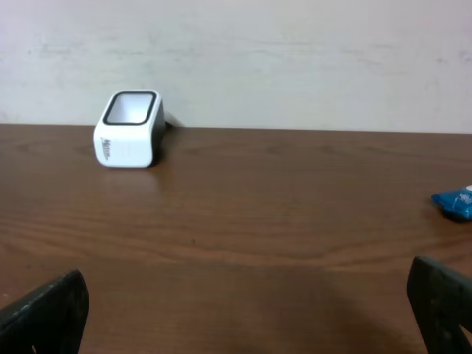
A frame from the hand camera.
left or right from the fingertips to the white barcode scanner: left
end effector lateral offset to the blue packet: 25.3 centimeters right
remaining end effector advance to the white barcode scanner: 37.0 centimeters
